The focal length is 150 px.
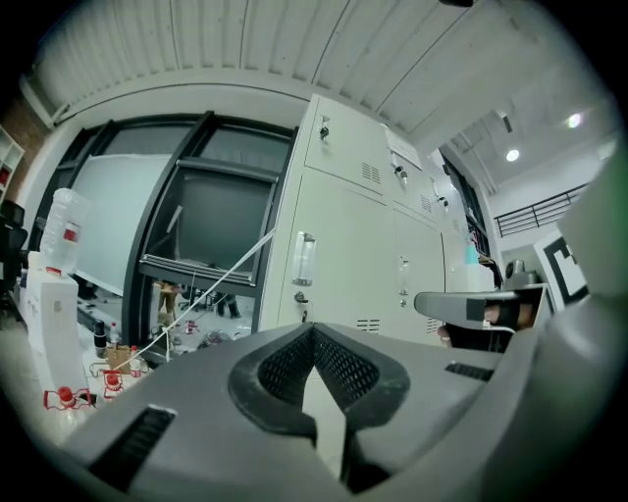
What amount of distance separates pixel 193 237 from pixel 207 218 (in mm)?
192

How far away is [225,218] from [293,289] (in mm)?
1061

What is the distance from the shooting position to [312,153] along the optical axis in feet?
1.163

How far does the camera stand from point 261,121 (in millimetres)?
1173

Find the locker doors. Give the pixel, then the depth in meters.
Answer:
(343,246), 0.326 meters

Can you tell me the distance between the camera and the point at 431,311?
118mm

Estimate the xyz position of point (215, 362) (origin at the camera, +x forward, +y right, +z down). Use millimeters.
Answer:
(51, -46, 52)

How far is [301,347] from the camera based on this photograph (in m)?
0.088

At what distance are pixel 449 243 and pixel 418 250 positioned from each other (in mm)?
276

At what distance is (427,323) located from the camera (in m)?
0.381

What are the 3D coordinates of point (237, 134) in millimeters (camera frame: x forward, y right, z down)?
(1202, -793, -1196)

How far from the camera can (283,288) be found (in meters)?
0.266

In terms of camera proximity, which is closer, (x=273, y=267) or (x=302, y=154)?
(x=273, y=267)

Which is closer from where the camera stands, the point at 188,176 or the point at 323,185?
the point at 323,185

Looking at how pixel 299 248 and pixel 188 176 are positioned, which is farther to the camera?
pixel 188 176

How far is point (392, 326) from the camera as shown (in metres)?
0.332

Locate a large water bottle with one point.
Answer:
(64, 230)

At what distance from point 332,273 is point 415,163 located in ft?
2.182

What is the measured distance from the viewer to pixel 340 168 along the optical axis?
37.5cm
